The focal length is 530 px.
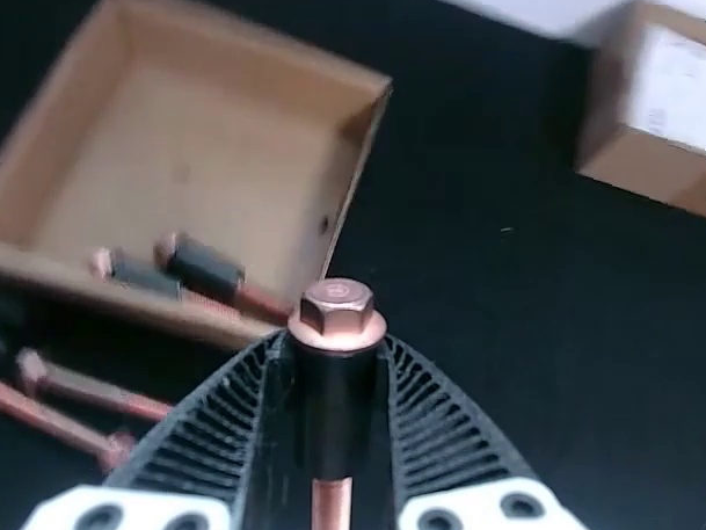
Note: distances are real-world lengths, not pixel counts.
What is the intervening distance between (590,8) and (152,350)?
36.9 centimetres

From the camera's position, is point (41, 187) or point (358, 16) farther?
point (358, 16)

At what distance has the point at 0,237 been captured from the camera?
0.831ft

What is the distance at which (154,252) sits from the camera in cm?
29.2

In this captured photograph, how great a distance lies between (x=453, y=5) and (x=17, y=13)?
31.4cm

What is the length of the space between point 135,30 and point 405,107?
6.95 inches

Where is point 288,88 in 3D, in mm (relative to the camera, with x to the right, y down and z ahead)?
(-40, -107, 319)

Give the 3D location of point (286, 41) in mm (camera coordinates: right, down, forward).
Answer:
(-47, -159, 373)

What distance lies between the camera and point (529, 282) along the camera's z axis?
0.319 meters

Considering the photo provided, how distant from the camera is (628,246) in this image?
0.340 meters

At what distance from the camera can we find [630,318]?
1.045ft

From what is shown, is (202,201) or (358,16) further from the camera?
(358,16)

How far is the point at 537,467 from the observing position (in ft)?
0.905

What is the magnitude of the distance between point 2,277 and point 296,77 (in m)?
0.190

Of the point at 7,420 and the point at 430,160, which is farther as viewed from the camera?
the point at 430,160

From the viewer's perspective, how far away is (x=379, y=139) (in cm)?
34.8

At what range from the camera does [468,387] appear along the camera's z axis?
11.34 inches

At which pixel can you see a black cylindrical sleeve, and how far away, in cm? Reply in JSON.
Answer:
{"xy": [330, 416], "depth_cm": 12.3}
